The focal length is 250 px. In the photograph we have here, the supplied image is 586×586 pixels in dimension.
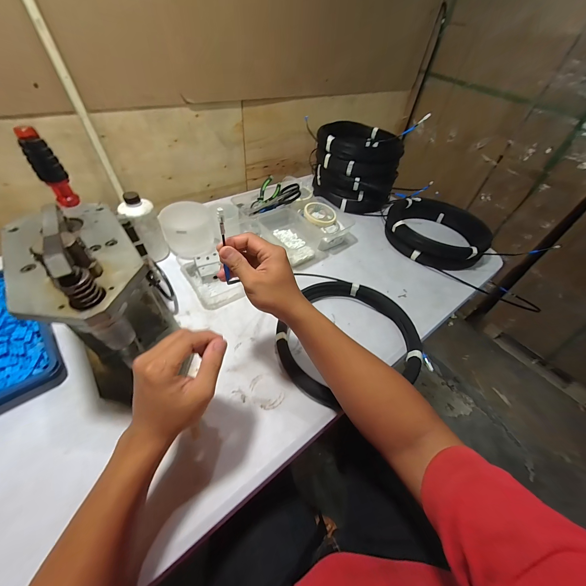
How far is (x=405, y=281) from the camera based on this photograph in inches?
25.30

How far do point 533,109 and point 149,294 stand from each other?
1406 mm

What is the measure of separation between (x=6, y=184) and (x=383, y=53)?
1.643m

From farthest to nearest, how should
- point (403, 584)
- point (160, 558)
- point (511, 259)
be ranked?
point (511, 259)
point (403, 584)
point (160, 558)

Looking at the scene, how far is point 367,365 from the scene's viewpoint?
32.8 cm

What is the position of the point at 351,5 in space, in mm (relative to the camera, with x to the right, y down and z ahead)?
(292, -1444, 1243)

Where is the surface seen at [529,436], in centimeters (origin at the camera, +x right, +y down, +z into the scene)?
(100.6, 61.1, 105.3)

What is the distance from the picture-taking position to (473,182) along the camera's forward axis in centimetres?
116.7

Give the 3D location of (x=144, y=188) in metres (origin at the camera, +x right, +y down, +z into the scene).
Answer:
(-0.491, -0.346, 0.817)

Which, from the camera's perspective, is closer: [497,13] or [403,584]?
[403,584]

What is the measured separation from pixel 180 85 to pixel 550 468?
1863 mm

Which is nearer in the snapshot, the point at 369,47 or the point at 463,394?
the point at 463,394

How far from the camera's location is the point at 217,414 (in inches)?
15.88

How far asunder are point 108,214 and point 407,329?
572 mm

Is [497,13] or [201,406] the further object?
[497,13]

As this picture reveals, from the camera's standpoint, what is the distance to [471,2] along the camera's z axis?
0.943 meters

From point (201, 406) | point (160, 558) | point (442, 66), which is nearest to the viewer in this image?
point (201, 406)

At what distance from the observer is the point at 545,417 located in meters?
1.106

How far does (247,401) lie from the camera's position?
0.422 metres

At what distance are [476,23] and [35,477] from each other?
1794mm

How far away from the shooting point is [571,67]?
2.653 feet

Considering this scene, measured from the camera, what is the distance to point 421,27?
3.581 ft

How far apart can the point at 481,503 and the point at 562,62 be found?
133.6cm
